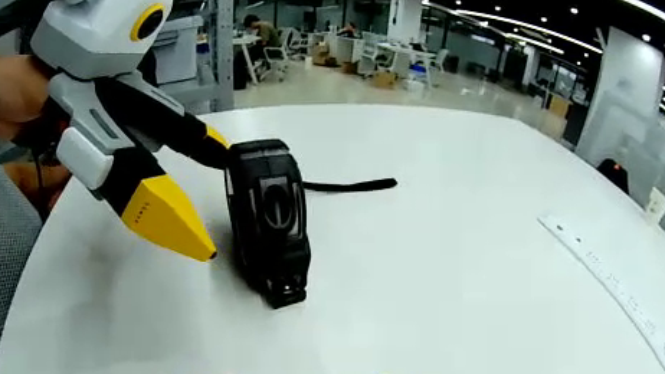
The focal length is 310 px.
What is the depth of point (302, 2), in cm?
497.5
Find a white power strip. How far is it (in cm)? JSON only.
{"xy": [554, 225], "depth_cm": 30.4}
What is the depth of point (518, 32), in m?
4.16
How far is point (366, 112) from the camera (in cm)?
56.3
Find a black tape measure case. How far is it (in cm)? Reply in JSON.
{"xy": [267, 203], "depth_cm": 18.7}
